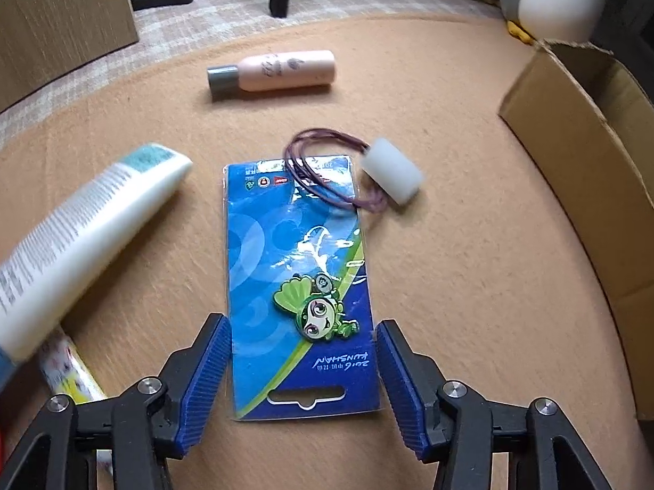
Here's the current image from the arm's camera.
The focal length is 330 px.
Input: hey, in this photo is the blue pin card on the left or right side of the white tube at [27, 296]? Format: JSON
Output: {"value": "right"}
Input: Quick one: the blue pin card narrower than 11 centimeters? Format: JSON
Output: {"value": true}
